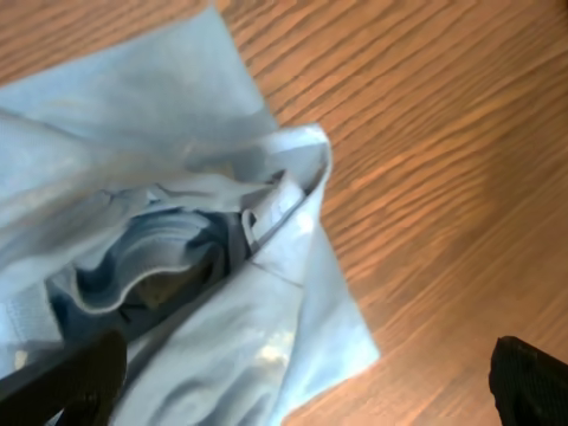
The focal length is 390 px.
**How far in front of the end effector tip, along its axis, is the small label at <270, 212>?**
about 7.6 centimeters

**Which way should the end effector shift to line up with the small label at <270, 212>, left or right?**
left

